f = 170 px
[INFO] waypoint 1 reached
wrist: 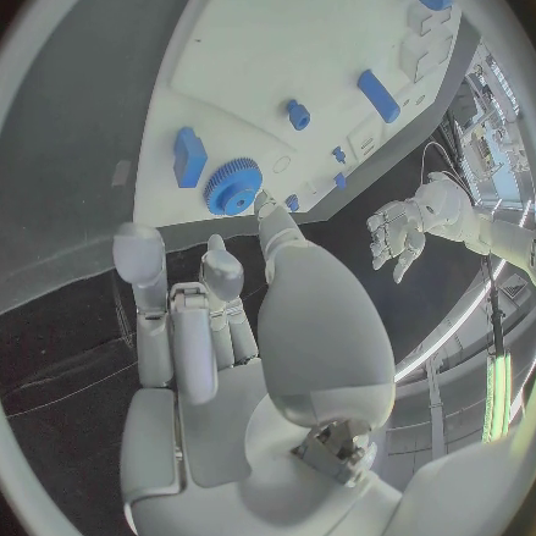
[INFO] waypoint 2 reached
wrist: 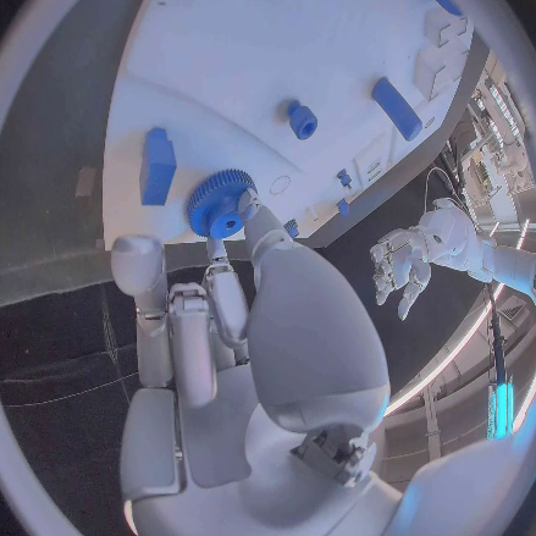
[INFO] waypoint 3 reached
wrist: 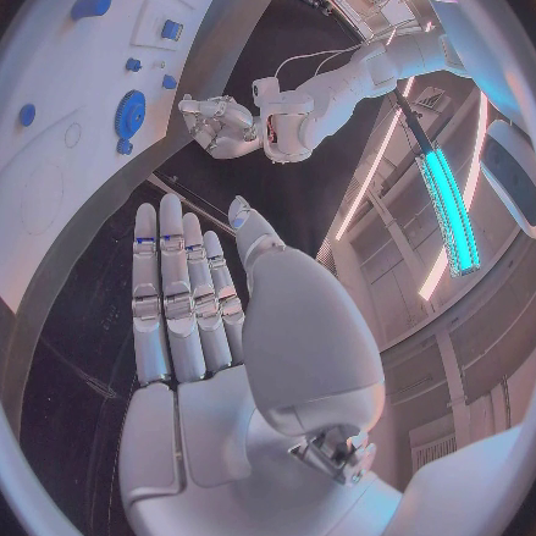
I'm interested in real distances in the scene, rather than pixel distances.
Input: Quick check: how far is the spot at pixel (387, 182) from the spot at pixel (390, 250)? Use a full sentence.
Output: A string stretched from the spot at pixel (387, 182) to the spot at pixel (390, 250) would measure 47.7 inches.
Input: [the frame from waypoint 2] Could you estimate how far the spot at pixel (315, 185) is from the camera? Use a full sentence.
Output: The camera sees the spot at pixel (315, 185) at a depth of 7.4 inches.
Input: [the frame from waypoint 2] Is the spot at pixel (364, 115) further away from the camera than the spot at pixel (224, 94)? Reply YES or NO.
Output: YES
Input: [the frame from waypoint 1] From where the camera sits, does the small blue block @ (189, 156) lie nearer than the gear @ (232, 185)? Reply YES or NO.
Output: YES
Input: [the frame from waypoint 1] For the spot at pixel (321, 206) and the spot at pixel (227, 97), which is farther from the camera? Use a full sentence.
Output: Between the spot at pixel (321, 206) and the spot at pixel (227, 97), the one lying at greater depth is the spot at pixel (321, 206).
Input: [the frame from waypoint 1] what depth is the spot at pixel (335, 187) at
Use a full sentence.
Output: The depth of the spot at pixel (335, 187) is 14.5 inches.
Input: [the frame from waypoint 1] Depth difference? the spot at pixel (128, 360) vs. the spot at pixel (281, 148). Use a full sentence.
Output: The spot at pixel (128, 360) is more remote from the camera than the spot at pixel (281, 148) by 11.9 inches.
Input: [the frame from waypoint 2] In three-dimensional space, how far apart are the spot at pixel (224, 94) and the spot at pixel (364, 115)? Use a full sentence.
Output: The real-world distance between the spot at pixel (224, 94) and the spot at pixel (364, 115) is approximately 4.7 inches.
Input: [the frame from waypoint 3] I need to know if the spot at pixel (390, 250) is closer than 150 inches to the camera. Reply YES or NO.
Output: YES
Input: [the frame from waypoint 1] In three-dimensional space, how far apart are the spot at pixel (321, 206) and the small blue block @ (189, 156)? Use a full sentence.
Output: The small blue block @ (189, 156) lies at a distance from the spot at pixel (321, 206) of about 17.8 inches.
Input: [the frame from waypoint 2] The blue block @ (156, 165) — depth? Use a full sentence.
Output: The estimated depth of the blue block @ (156, 165) from the camera is 2.0 inches.
